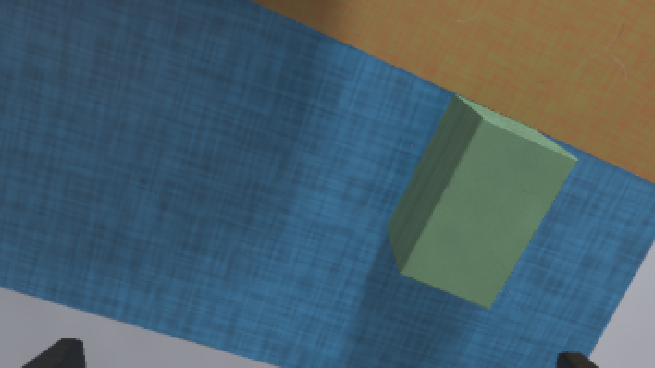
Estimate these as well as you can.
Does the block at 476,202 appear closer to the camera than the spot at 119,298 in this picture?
Yes

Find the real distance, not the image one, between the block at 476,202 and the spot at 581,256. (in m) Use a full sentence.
As the crow flies, the block at 476,202 to the spot at 581,256 is 0.086 m.

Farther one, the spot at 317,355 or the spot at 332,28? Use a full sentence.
Comparing the spot at 317,355 with the spot at 332,28, the object at greater depth is the spot at 317,355.

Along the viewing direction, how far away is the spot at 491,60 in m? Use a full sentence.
Relative to the camera, the spot at 491,60 sits at a depth of 0.240 m.

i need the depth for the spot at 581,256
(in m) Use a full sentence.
The camera sees the spot at 581,256 at a depth of 0.268 m.

